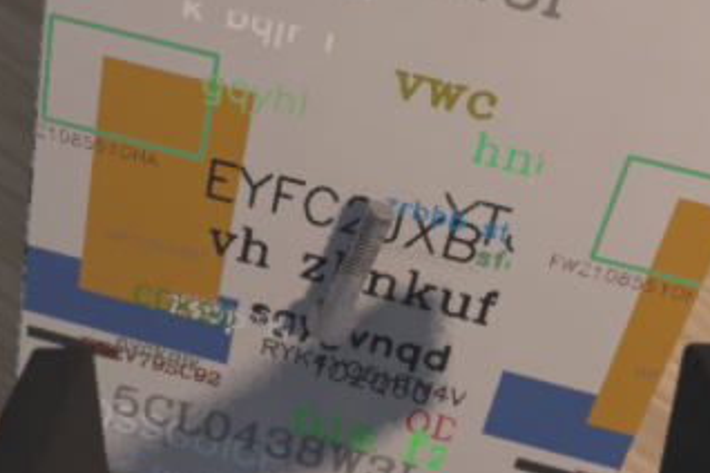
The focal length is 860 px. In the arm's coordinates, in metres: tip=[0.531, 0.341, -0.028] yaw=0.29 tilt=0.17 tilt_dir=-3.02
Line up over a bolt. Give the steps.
Bolt: pixel (349, 277)
Where the gripper would land: (410, 241)
Gap right in the picture ≈ -0.011 m
Gap up in the picture ≈ -0.005 m
Picture right, in the arm's axes = (cos(yaw), sin(yaw)) = (cos(0.29), sin(0.29)) = (0.958, 0.286)
Picture up, in the arm's axes = (-sin(yaw), cos(yaw)) = (-0.286, 0.958)
Move = gap right * picture right + gap up * picture up = -0.011 * (0.958, 0.286) + (-0.005) * (-0.286, 0.958) = (-0.009, -0.008) m
Target = tip + move = (0.531, 0.341) + (-0.009, -0.008) = (0.522, 0.333) m
Length of the move = sqrt((-0.009)^2 + (-0.008)^2) = 0.012 m
Already lined up (within 0.02 m)? 0.012 < 0.02, so yes
